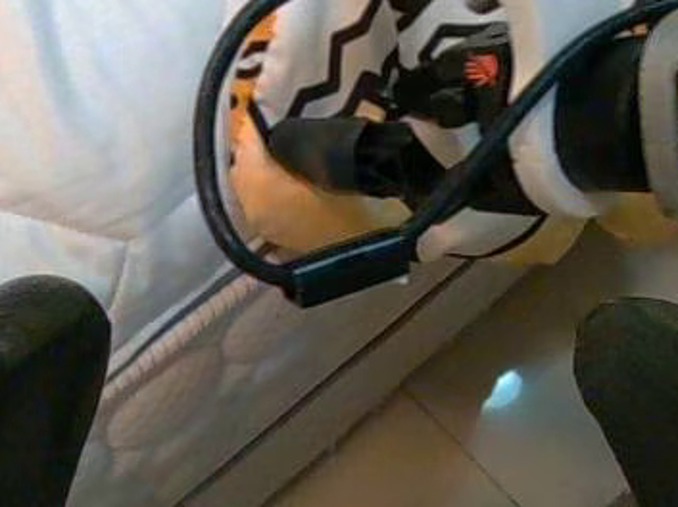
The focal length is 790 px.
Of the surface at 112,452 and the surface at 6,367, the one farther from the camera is the surface at 112,452.
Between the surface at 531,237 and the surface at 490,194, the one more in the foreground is the surface at 490,194.
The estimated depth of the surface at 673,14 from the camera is 209 millimetres.
